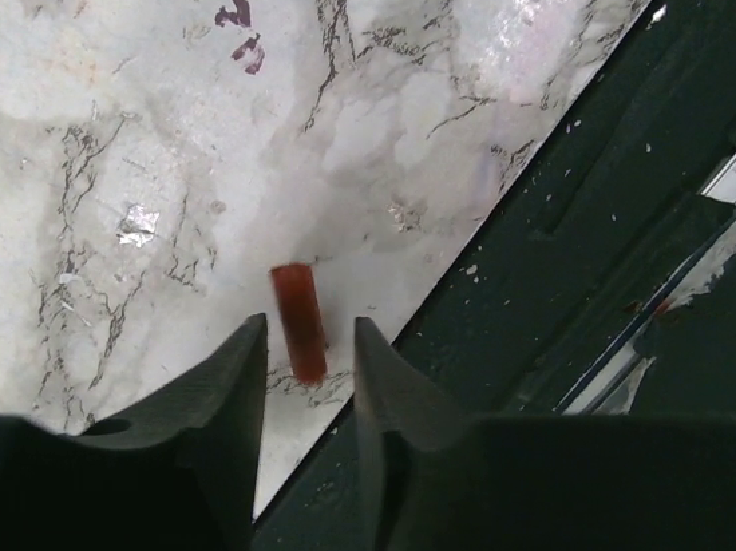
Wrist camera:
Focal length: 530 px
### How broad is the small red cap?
That'd be about 0.5 inches.

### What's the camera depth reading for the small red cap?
About 6.5 inches from the camera.

